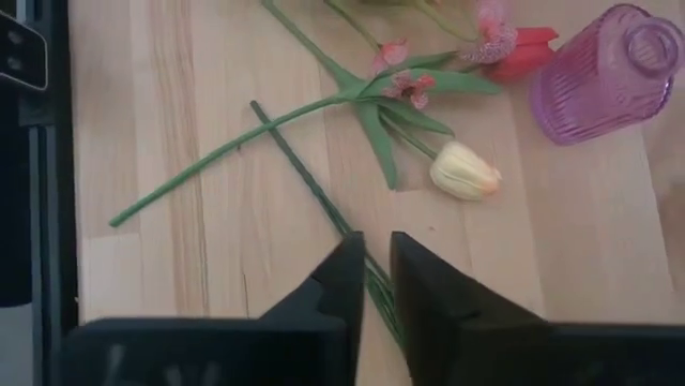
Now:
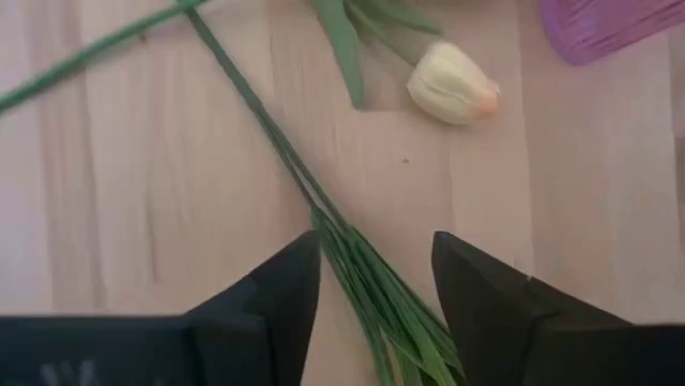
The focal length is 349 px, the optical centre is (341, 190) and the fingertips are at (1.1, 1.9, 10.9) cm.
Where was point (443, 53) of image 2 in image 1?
[453, 151]
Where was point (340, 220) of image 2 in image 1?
[383, 273]
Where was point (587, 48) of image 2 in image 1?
[570, 136]
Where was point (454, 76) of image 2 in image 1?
[462, 168]
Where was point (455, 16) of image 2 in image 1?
[464, 118]
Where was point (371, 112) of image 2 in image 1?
[403, 191]
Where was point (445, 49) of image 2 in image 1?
[455, 148]
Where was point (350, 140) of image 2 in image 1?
[388, 213]
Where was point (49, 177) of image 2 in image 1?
[176, 248]
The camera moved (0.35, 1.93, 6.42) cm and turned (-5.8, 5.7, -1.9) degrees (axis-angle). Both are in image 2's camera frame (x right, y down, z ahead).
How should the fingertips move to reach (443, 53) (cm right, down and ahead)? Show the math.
Match in image 1: (453, 151)
Lens distortion: small
Without the rotation = (453, 151) rotated by (5.8, -5.7, 1.9) degrees = (419, 119)
Disparity in y = 119 - 53 = 66 px
Pixels from centre = 119 - 190 = -71 px
Depth = (focal length * move down - pixels from centre * move ahead) / disparity = (349 * 1.93 - (-71) * 6.42) / 66 = (673.57 - (-455.82)) / 66 = 1129.39 / 66 = 17.1 cm
Right of the camera = (x - centre x) * depth / focal length = (443 - 341) * 17.1 / 349 = 5.0 cm
Down from the camera = (y - centre y) * depth / focal length = (53 - 190) * 17.1 / 349 = -6.7 cm
From the fingertips = (right, down, depth) - fingertips = (5.0, -6.7, 17.1) - (1.1, 1.9, 10.9) = (3.9, -8.6, 6.2) cm
Would the fingertips close on that exact spot? no
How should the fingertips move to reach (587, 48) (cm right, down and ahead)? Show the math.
Match in image 1: (570, 136)
Lens distortion: small
Without the rotation = (570, 136) rotated by (5.8, -5.7, 1.9) degrees = (529, 110)
Disparity in y = 110 - 48 = 62 px
Pixels from centre = 110 - 190 = -80 px
Depth = (focal length * move down - pixels from centre * move ahead) / disparity = (349 * 1.93 - (-80) * 6.42) / 62 = (673.57 - (-513.6)) / 62 = 1187.17 / 62 = 19.1 cm
Right of the camera: about 13.6 cm
Down from the camera: about -7.9 cm
From the fingertips = (right, down, depth) - fingertips = (13.6, -7.9, 19.1) - (1.1, 1.9, 10.9) = (12.5, -9.8, 8.2) cm
Would the fingertips close on that exact spot? no
